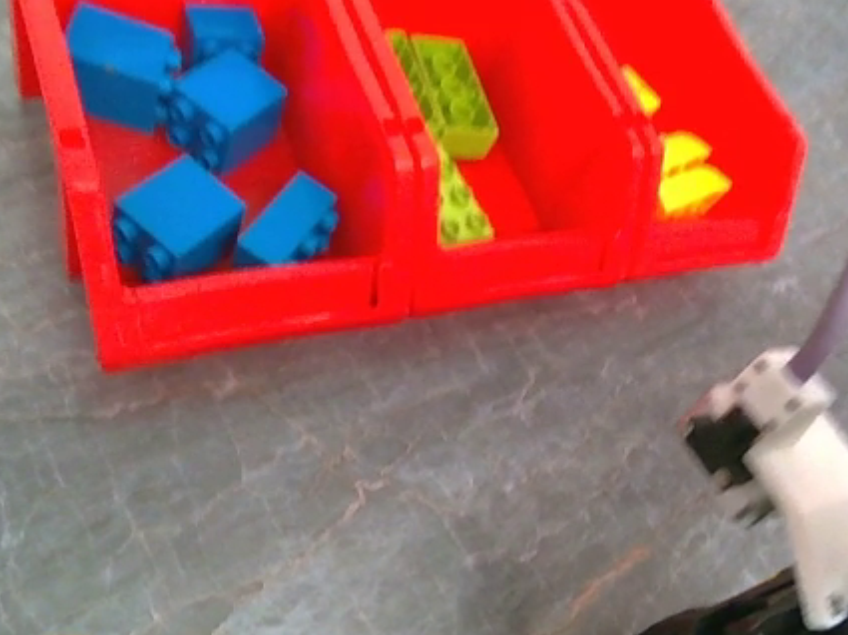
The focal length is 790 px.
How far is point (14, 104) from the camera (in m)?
0.328
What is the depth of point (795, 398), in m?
0.222
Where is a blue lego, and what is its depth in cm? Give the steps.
Pixel: (176, 224)
Edges: (132, 266), (218, 180)
Size in pixels = √((218 - 132)² + (266 - 180)²) = 122 px
True size ≈ 4.7 cm
Depth = focal length × true size / size in pixels = 790 × 4.7 / 122 = 30.4 cm
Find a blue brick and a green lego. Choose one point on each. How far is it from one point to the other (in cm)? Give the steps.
Blue brick: at (224, 108), depth ≈ 32.8 cm
Green lego: at (469, 134), depth ≈ 39.9 cm
Offset across the image ≈ 10.3 cm
Depth offset = 39.9 - 32.8 = 7.1 cm
Straight-line distance = √(offset across the image² + depth offset²) = √(10.3² + 7.1²) = 12.5 cm
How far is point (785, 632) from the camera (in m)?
0.208
